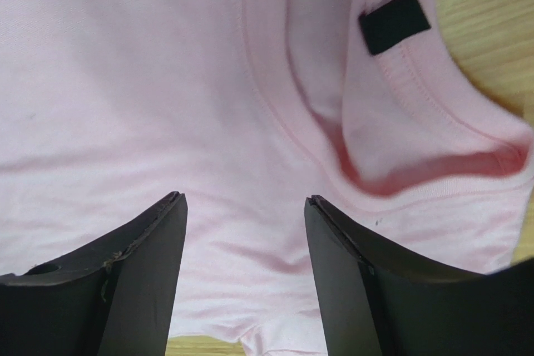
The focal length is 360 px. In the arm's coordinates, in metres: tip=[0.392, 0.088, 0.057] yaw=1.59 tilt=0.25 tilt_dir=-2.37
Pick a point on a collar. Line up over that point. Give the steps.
Collar: pixel (437, 166)
Spot straight below the gripper: (256, 143)
Gap right in the image ≈ 0.081 m
Gap up in the image ≈ 0.003 m
Image right, in the arm's axes = (cos(yaw), sin(yaw)) = (cos(1.59), sin(1.59)) = (-0.019, 1.000)
Image up, in the arm's axes = (-sin(yaw), cos(yaw)) = (-1.000, -0.019)
Move = gap right × image right + gap up × image up = 0.081 × (-0.019, 1.000) + 0.003 × (-1.000, -0.019) = (-0.005, 0.081) m
Goal = tip + move = (0.392, 0.088) + (-0.005, 0.081) = (0.387, 0.169) m
Length of the move = √((-0.005)² + 0.081²) = 0.081 m
Lined up before the move (within 0.02 m)? 0.081 ≥ 0.02, so no
